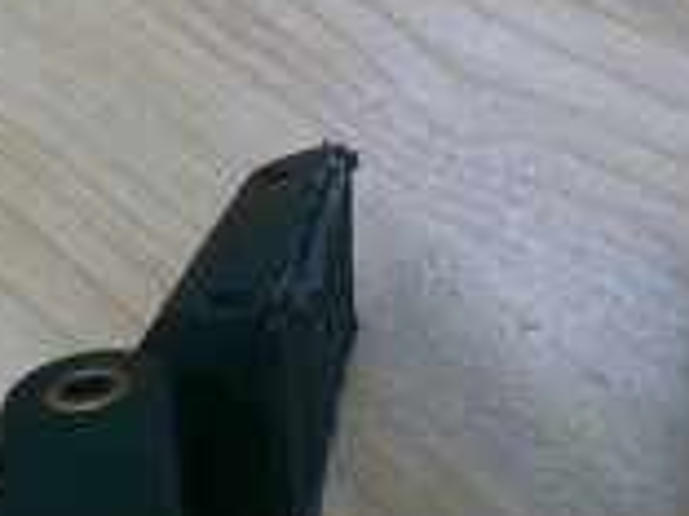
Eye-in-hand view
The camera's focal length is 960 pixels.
How far apart, point to point, are pixel (651, 350) and pixel (651, 244)? (in centimetres) Somewhere around 1.3 cm.
Let me know the depth of pixel (651, 350). (in centimetres) Approximately 10.5 cm.
What's the distance to pixel (651, 244) from the camera position? (in centimetres) 11.1 cm, roughly.
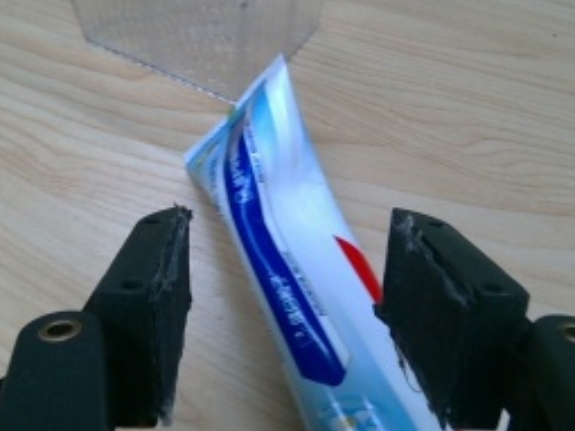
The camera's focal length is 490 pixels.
How far apart, point to point, are pixel (111, 170) and pixel (59, 330)? (in centimetres) Somewhere around 14.4 cm.
Let me know the depth of pixel (373, 323). (in centimetres) Approximately 11.4 cm.
What's the distance to pixel (134, 310) from the camera position? (in centimetres) 7.1 cm, roughly.
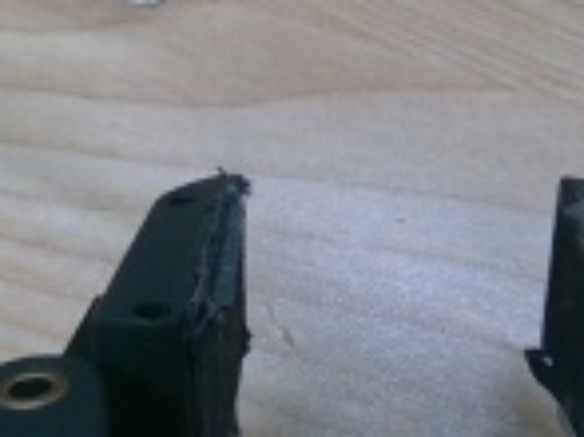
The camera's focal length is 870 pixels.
How far apart, point to point, are pixel (276, 89) and pixel (152, 367)? (in centimetres) Somewhere around 8.1 cm.
Let me know the depth of pixel (25, 21). (in centimetres) Approximately 15.9 cm.
What's the distance to pixel (49, 232) from the camera position? (in centimetres) 13.7 cm, roughly.
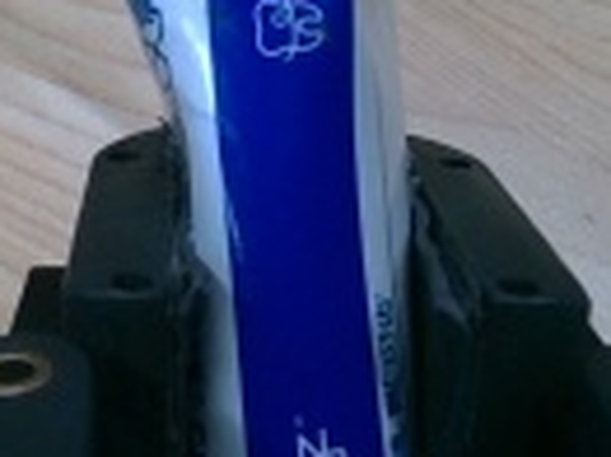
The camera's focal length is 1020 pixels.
How far apart, point to point, are pixel (272, 165) and pixel (6, 16)? (in centimetres) Somewhere around 16.6 cm.
Let me know the depth of pixel (6, 16). (in centimetres) Approximately 23.0 cm.
What's the distance to pixel (599, 277) from the camera position? (in centimetres) 20.7 cm, roughly.
